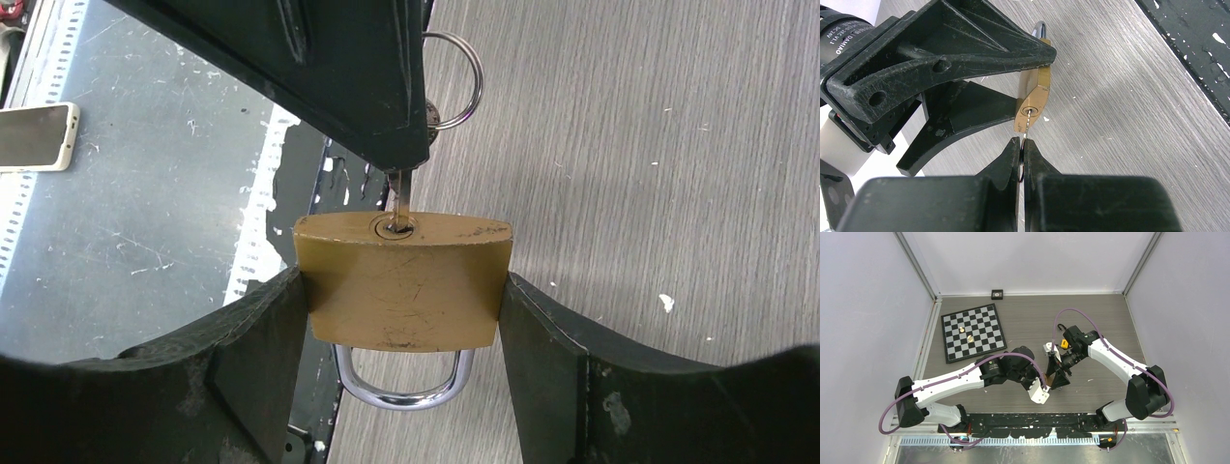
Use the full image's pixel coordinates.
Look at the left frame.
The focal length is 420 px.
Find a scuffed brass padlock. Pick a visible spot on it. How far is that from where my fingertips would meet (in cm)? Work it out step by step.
Where the fingertips would meet: pixel (404, 280), depth ≈ 14.9 cm
Scuffed brass padlock: pixel (401, 281), depth ≈ 13.0 cm
Ahead = object depth - fingertip depth = 13.0 - 14.9 = -1.9 cm
Right of the fingertips ≈ 0.0 cm
Down from the fingertips ≈ -0.2 cm
Total distance = √(ahead² + right² + down²) = √((-1.9)² + 0.0² + (-0.2)²) = 1.9 cm
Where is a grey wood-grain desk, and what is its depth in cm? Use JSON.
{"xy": [677, 145], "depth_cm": 24.9}
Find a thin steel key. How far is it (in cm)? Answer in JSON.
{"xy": [399, 202], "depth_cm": 12.6}
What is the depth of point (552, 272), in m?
0.265
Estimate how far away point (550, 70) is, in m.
0.286
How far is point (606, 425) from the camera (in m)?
0.069
